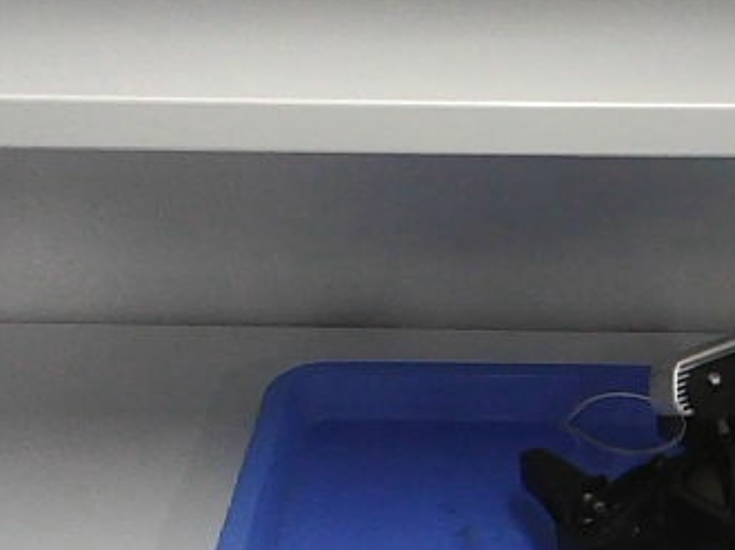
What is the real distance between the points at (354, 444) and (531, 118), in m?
0.35
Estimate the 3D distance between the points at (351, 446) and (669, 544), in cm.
23.6
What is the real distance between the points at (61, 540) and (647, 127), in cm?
40.6
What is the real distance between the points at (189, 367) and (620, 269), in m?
0.32
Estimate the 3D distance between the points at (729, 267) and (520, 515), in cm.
28.3
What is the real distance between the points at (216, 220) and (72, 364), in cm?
14.2
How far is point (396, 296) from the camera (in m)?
0.82
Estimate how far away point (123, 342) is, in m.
0.79
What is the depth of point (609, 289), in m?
0.81
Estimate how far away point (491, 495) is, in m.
0.63
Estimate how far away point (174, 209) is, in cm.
78.3
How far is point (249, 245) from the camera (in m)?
0.80
